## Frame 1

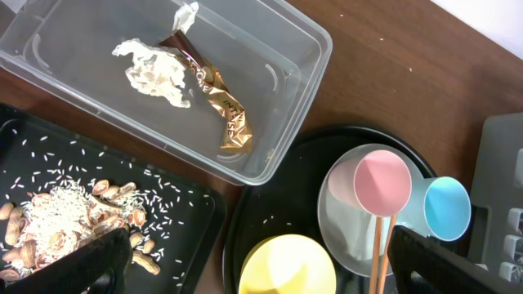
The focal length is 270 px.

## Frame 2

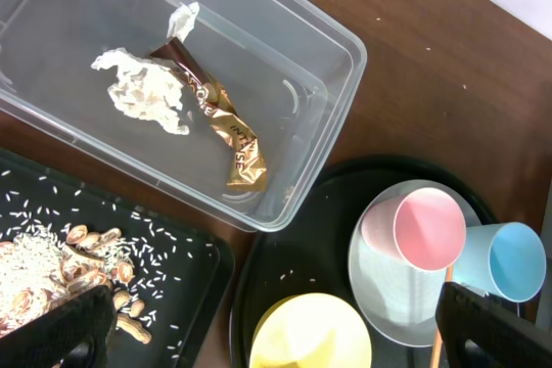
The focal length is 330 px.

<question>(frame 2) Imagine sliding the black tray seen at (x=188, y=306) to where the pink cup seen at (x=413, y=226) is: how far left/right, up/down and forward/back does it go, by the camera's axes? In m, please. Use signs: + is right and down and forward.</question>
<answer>[0.220, -0.079, -0.004]</answer>
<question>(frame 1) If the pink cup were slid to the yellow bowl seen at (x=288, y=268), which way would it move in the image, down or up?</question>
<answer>down</answer>
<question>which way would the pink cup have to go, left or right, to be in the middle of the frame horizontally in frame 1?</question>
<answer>left</answer>
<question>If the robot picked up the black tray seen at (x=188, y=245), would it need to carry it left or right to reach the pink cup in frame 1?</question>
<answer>right</answer>
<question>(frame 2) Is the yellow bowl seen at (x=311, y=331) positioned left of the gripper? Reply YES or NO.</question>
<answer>NO</answer>
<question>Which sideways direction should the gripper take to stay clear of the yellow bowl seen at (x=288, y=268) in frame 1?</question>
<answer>left</answer>
